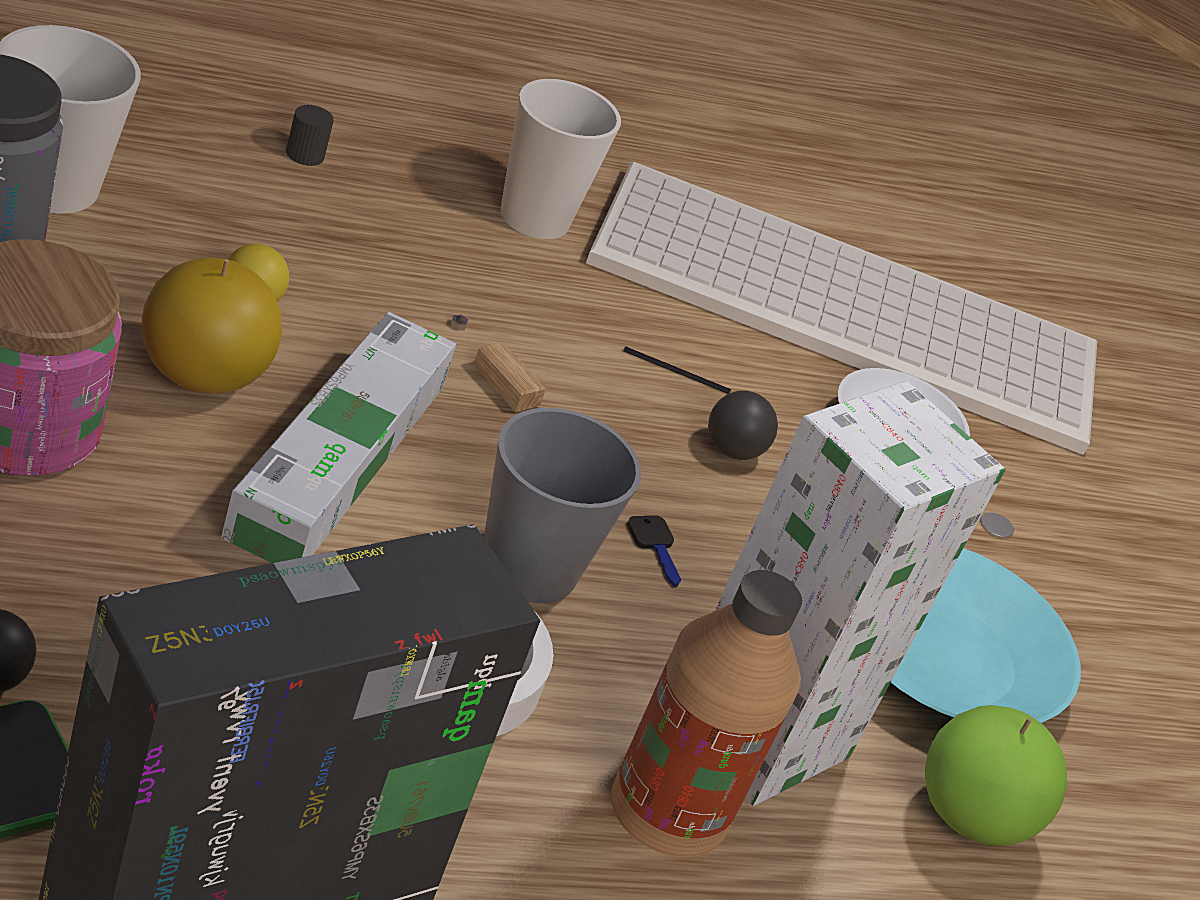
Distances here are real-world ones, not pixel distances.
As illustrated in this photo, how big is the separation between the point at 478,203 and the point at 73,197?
0.282 metres

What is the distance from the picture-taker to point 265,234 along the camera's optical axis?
1.362m

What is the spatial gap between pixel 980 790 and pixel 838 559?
16.5 centimetres

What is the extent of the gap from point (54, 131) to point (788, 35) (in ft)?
2.554

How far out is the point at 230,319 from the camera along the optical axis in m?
1.183

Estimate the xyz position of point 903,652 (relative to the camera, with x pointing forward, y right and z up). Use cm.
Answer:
(110.0, 15.6, -10.4)

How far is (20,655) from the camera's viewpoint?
3.284ft

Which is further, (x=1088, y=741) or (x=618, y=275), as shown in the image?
(x=618, y=275)

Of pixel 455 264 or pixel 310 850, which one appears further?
pixel 455 264

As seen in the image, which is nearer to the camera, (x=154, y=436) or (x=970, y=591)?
(x=154, y=436)

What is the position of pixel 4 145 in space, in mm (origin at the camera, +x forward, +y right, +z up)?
(1157, -322, 164)

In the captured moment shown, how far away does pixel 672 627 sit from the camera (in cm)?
119.3

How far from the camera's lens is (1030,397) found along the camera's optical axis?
1.449 meters

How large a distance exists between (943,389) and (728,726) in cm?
48.9

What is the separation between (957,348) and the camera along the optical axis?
1464 mm

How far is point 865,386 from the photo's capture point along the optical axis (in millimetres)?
1403

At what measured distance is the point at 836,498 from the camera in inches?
39.65
